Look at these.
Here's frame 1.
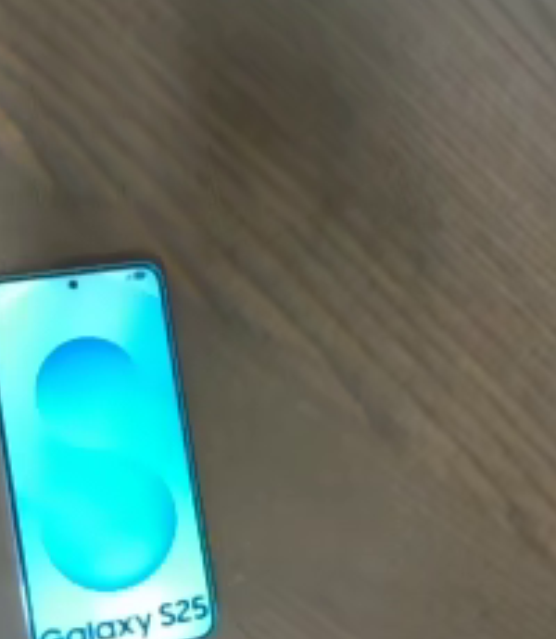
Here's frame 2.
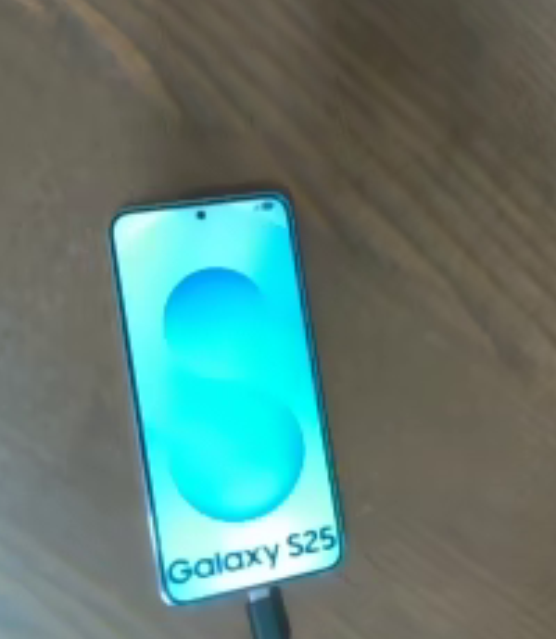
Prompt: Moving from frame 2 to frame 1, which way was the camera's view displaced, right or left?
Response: right

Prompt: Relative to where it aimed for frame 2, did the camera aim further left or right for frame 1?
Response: right

